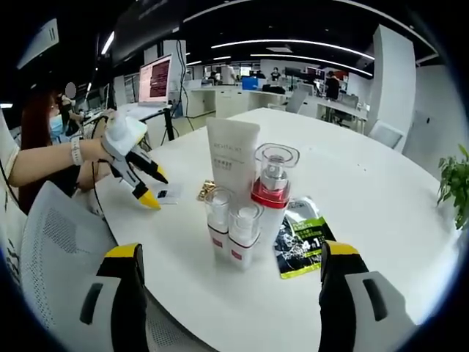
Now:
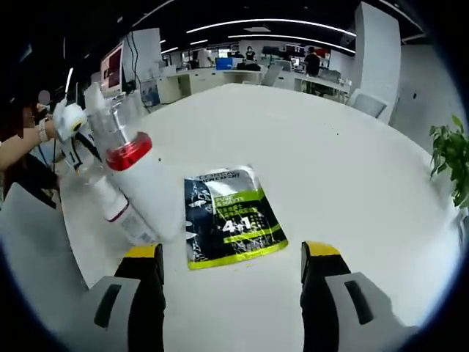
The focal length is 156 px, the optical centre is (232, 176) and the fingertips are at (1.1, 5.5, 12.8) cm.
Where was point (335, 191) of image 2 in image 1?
[367, 219]
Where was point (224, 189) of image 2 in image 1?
[296, 216]
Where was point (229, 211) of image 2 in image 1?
[304, 234]
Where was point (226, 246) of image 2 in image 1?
[306, 260]
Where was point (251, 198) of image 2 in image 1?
[316, 224]
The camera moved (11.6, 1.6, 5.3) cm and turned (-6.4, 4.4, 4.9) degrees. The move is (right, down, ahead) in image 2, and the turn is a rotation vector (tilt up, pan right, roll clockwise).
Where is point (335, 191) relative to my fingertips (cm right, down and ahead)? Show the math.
Match in image 1: (367, 219)
Lens distortion: too large to triangulate
Depth ≈ 21.8 cm
Right of the camera ≈ 17.2 cm
Down from the camera ≈ 2.5 cm
From the fingertips = (right, down, depth) − fingertips = (17.2, 2.5, 21.8) − (1.1, 5.5, 12.8) = (16.1, -3.0, 9.0) cm
Between the fingers? no
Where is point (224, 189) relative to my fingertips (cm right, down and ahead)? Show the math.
Match in image 1: (296, 216)
Lens distortion: too large to triangulate
Depth ≈ 23.0 cm
Right of the camera = (x − centre x) × depth / focal length = (224 − 232) × 23.0 / 156 = -1.2 cm
Down from the camera = (y − centre y) × depth / focal length = (189 − 176) × 23.0 / 156 = 1.9 cm
From the fingertips = (right, down, depth) − fingertips = (-1.2, 1.9, 23.0) − (1.1, 5.5, 12.8) = (-2.3, -3.6, 10.2) cm
Between the fingers? no
